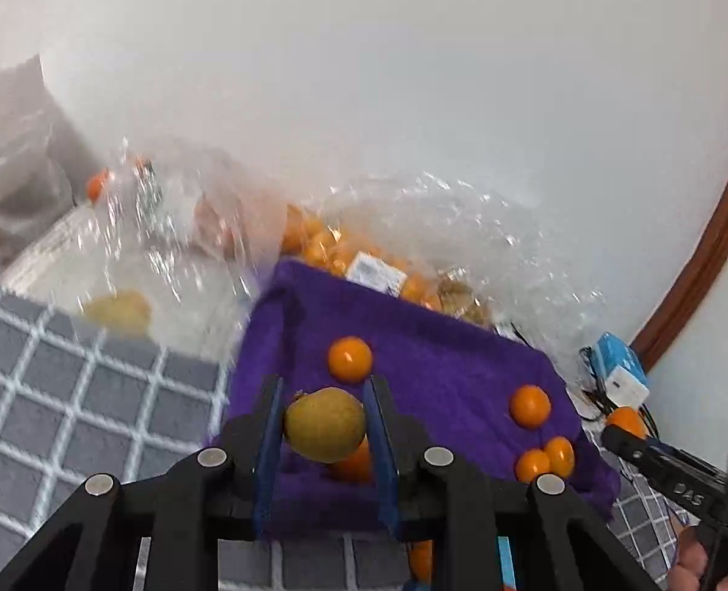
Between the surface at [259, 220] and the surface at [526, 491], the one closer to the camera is the surface at [526, 491].
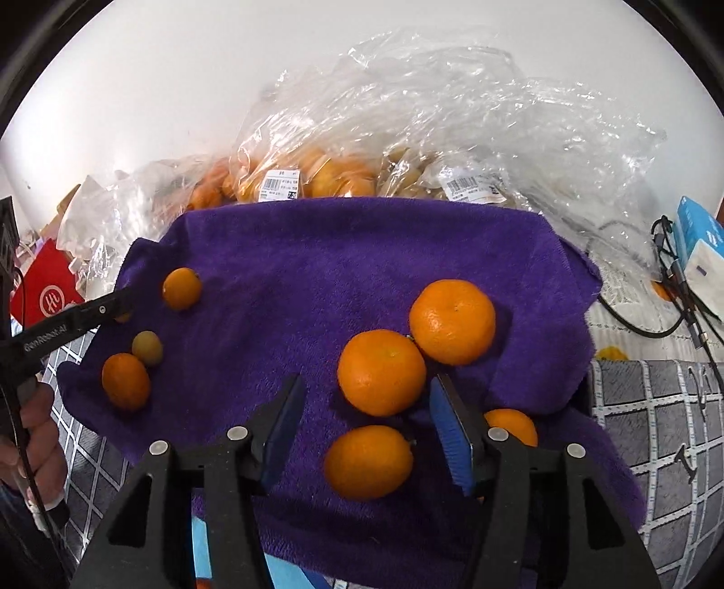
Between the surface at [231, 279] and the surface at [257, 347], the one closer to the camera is the surface at [257, 347].
